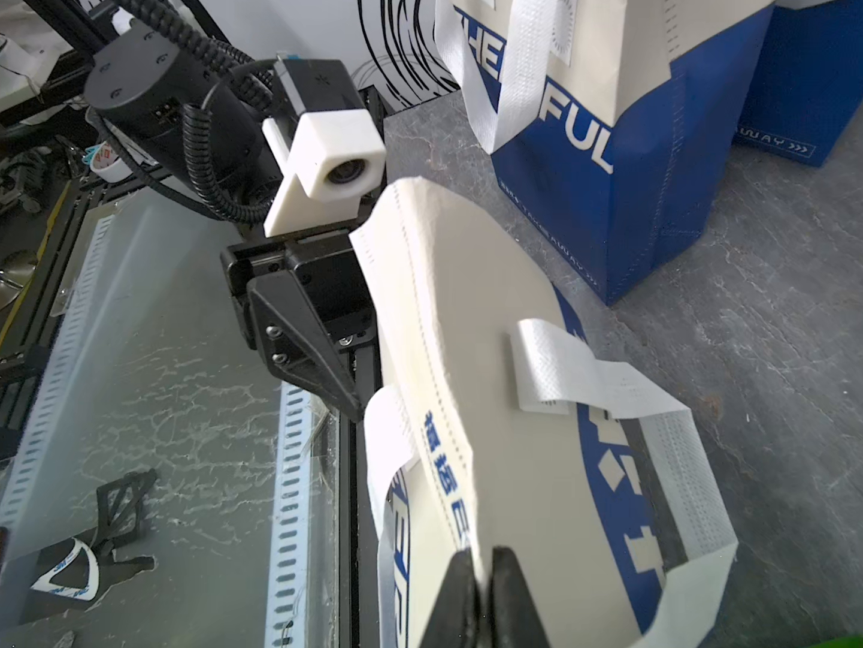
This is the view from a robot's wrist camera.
The z-distance from the camera to the bag at (x=600, y=74) is 20.3 cm.
In its own frame, the gripper should go toward the white handle at (x=524, y=3) by 1.9 cm to the right and 13.8 cm up.
To point right at the bag at (x=600, y=74), the image-frame shift for the gripper is up.
Moving straight along its axis, the tool tip reaches the level of the white handle at (x=524, y=3) after 18.9 cm.
Laterally, the bag at (x=600, y=74) lies away from the gripper tips by 5.7 cm to the right.
